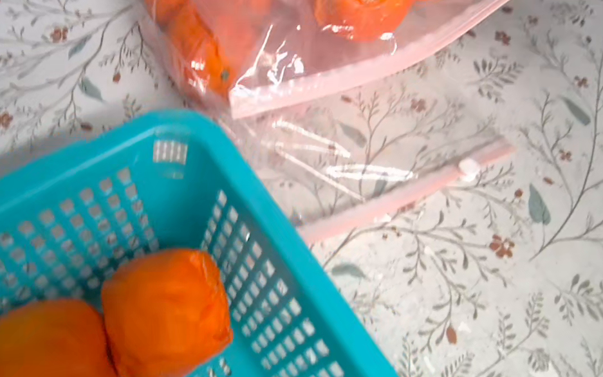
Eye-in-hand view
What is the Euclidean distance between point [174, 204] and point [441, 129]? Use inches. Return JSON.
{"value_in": 9}
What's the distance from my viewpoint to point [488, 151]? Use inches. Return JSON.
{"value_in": 15}
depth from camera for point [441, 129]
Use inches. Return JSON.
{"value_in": 15}
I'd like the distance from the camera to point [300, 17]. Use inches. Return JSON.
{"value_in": 12}
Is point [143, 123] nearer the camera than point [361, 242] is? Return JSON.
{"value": true}
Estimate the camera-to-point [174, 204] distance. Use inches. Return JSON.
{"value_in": 10}
